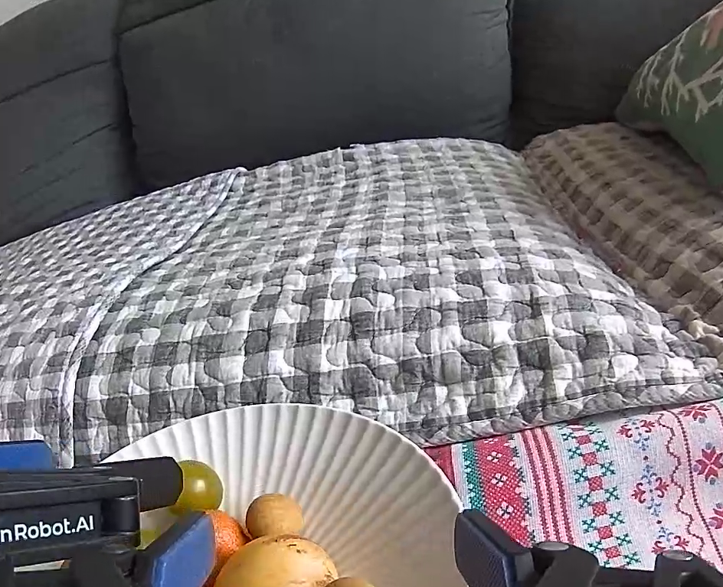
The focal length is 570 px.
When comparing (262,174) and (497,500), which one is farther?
(262,174)

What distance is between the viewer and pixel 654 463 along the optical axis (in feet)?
0.700

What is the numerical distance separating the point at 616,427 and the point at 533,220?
0.716 ft

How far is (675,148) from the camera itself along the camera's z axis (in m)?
0.487

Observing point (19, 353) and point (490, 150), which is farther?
point (490, 150)

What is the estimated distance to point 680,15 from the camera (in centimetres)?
61.0

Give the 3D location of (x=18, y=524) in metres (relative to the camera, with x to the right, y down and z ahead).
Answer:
(-0.080, 0.051, 0.107)

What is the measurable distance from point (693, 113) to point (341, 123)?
448 mm

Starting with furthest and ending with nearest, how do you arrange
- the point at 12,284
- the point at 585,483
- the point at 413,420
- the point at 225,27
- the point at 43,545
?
the point at 225,27, the point at 12,284, the point at 413,420, the point at 585,483, the point at 43,545

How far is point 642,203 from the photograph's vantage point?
1.362ft

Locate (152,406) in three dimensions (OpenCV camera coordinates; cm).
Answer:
(-12.1, 6.3, 31.0)

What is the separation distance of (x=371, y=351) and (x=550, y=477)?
0.116 m

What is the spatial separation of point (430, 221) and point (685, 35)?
0.296 metres

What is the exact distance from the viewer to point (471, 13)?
0.659 meters

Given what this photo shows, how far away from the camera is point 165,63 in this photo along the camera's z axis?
2.450 feet

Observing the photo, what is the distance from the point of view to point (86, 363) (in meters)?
0.334

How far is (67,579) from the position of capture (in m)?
0.075
